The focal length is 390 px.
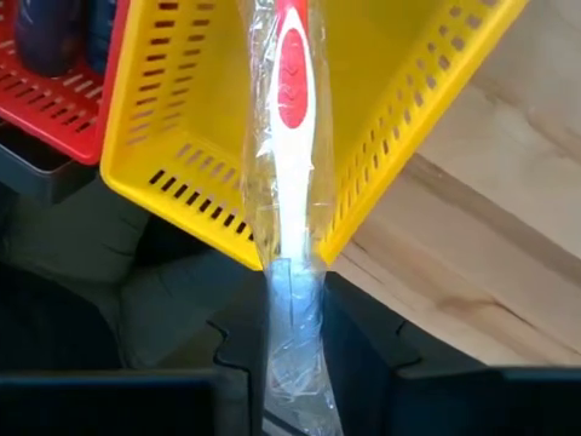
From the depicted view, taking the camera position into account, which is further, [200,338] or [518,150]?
[518,150]

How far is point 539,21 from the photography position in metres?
0.157

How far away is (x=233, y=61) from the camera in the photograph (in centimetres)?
19.1

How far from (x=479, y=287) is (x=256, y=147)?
0.176 m

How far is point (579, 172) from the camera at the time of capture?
18.2 centimetres

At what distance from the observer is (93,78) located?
0.201m

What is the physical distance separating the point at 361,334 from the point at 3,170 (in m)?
0.215

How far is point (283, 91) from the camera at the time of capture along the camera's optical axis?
0.101 m

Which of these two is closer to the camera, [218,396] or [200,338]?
[218,396]

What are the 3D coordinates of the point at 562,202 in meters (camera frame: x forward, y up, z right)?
(0.190, 0.007, 0.126)

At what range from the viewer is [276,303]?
0.091m

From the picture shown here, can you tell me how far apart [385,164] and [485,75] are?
7.0 cm

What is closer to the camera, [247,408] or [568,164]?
[247,408]

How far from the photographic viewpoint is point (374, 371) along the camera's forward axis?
0.067 metres

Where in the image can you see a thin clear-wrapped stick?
(286, 144)

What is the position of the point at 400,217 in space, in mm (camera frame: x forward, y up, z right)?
(214, 0, 58)

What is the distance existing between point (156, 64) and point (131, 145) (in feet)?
0.128

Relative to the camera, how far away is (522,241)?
20.5 cm
